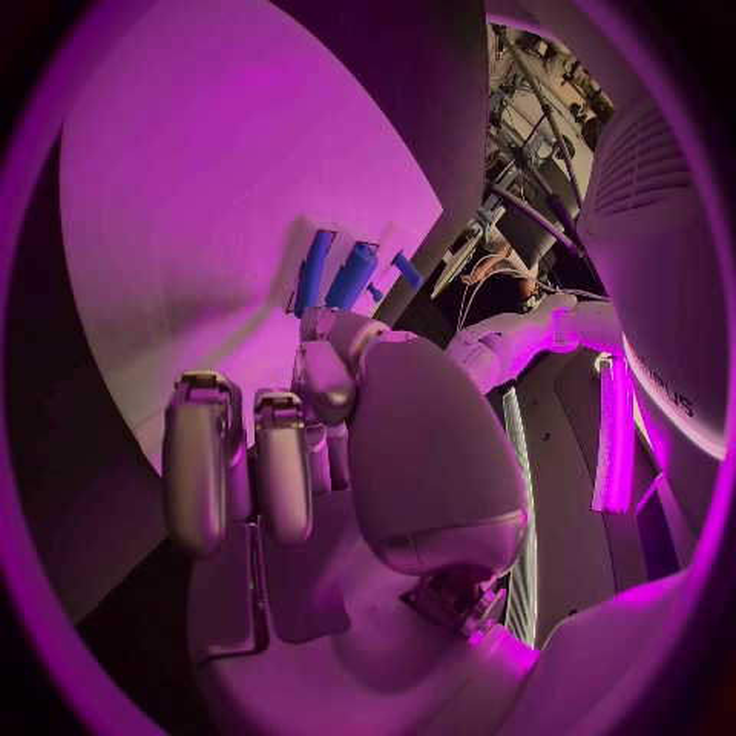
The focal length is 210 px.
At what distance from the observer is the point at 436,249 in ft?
1.519

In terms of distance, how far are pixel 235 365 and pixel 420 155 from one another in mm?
212

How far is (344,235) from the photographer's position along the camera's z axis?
0.124 m

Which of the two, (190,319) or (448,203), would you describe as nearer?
(190,319)

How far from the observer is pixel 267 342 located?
16.5cm

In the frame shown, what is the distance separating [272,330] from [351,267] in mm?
76

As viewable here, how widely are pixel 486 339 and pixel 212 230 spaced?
0.423 metres

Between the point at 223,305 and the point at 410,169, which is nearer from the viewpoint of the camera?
the point at 223,305

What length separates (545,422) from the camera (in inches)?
73.05

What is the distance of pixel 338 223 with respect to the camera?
13.2 cm

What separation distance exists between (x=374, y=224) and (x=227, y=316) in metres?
0.136

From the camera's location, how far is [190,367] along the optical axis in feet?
0.340

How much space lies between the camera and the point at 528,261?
100.6cm

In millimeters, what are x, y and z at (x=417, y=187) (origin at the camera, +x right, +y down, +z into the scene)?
(57, -147, 178)

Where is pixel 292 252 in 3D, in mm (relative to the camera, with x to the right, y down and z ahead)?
(-43, -57, 116)

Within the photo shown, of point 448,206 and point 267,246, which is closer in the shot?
point 267,246

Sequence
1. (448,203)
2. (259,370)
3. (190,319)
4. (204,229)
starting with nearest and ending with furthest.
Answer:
1. (204,229)
2. (190,319)
3. (259,370)
4. (448,203)

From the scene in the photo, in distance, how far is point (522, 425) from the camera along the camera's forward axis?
2.131m

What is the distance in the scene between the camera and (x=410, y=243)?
0.270 meters

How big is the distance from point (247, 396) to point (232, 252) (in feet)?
0.455

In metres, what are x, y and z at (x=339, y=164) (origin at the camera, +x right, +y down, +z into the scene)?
(-0.013, -0.092, 0.096)

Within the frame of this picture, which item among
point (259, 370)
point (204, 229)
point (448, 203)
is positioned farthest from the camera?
point (448, 203)
